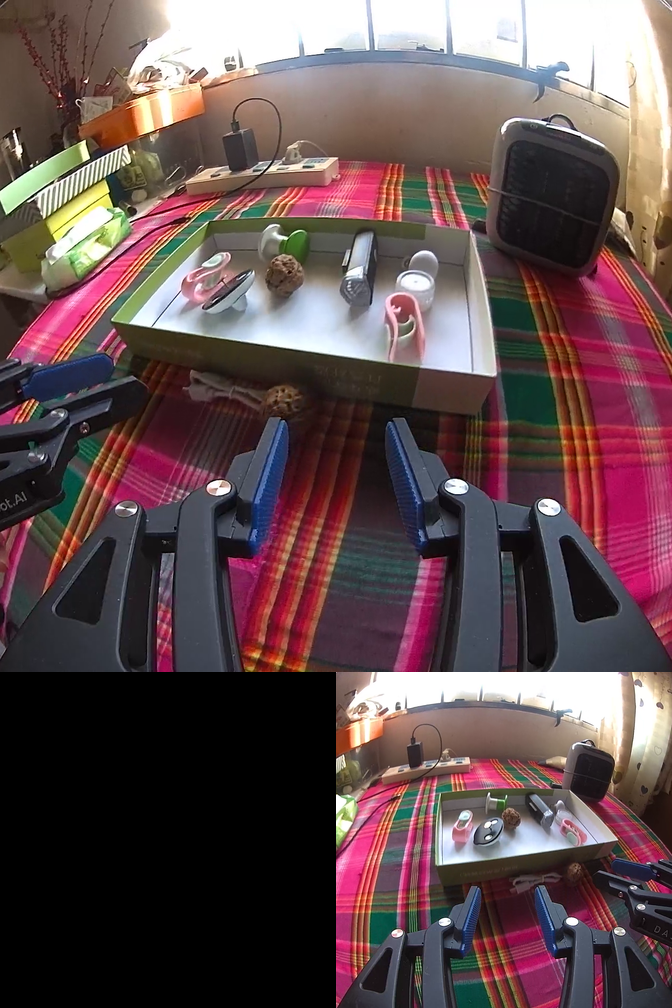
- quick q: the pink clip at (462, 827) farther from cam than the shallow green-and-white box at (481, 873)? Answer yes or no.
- Yes
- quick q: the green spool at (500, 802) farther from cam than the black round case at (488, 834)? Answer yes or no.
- Yes
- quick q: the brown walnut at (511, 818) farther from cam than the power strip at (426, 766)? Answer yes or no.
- No
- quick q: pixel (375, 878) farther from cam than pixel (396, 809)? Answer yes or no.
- No
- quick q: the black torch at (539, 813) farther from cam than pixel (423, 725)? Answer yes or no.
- No
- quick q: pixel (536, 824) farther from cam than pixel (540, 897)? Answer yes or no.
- Yes
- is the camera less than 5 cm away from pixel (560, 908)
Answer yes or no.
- No
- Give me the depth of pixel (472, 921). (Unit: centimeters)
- 8.8 cm
